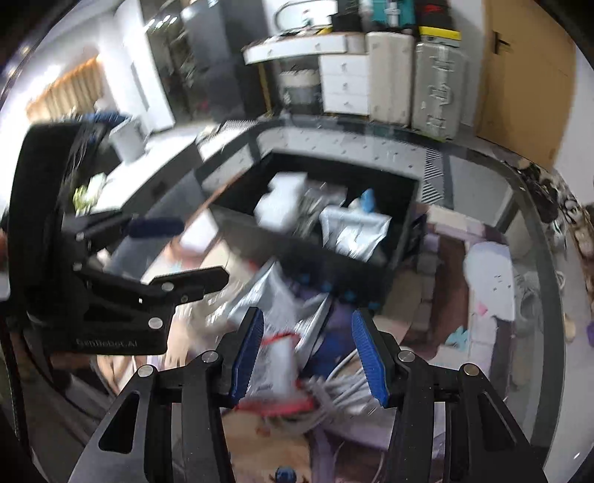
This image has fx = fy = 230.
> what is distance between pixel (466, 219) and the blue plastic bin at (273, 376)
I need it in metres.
not in view
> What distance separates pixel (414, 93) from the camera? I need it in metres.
~1.080 meters
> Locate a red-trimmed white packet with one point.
(278, 360)
